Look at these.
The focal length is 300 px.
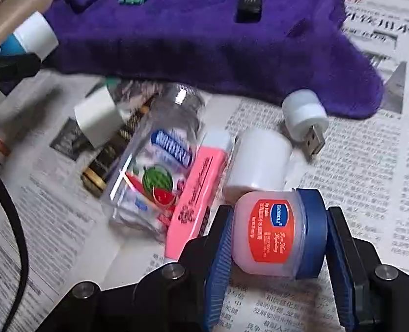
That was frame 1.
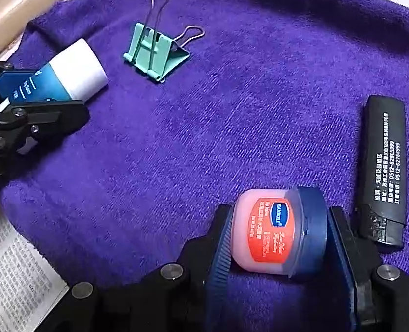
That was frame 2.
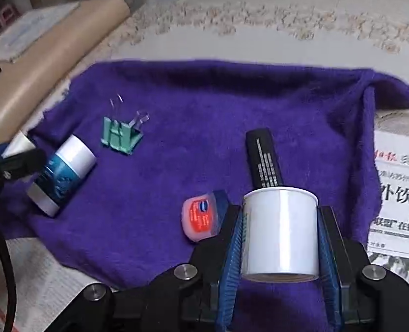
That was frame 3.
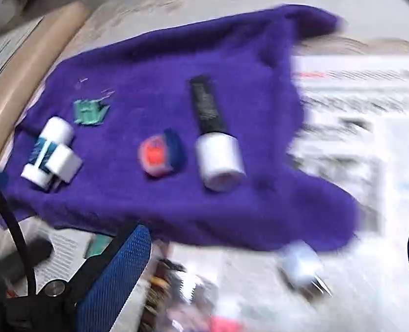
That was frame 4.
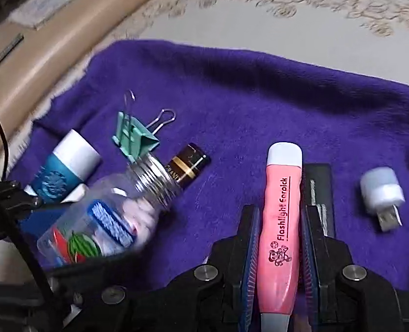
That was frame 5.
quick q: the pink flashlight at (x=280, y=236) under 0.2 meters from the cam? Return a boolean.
True

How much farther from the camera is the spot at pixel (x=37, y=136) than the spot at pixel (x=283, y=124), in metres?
0.045 meters

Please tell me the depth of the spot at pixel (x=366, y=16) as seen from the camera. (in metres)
0.261 meters

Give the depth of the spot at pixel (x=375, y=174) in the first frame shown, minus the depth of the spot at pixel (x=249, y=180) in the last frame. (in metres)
-0.054 meters

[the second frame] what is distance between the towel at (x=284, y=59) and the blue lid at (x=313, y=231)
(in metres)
0.113 meters

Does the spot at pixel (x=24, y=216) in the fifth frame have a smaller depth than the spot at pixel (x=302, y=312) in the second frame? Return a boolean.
False

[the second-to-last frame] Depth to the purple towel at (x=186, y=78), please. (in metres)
0.308 meters

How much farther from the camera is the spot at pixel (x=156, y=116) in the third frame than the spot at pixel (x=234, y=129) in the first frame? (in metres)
0.130 meters

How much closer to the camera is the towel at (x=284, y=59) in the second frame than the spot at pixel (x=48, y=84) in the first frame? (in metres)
0.101 meters

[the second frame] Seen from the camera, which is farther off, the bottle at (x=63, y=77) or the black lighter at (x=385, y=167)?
The bottle

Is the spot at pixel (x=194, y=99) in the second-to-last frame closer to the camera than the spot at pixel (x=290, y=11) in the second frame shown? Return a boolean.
False

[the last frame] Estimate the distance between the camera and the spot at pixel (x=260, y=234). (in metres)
0.119 meters

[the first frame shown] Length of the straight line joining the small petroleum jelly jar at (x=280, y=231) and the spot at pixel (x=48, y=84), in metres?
0.273 meters

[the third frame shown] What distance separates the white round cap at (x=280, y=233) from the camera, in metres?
0.099 meters

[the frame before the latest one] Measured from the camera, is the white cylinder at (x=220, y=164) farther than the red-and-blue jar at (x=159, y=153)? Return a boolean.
False

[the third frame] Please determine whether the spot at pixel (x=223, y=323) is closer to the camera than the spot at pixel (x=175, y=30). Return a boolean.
True

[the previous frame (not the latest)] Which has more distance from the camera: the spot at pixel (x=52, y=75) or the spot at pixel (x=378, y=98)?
The spot at pixel (x=52, y=75)

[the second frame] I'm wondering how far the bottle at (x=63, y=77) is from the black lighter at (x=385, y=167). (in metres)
0.177 meters

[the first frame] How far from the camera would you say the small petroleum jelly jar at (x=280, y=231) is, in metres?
0.102 meters

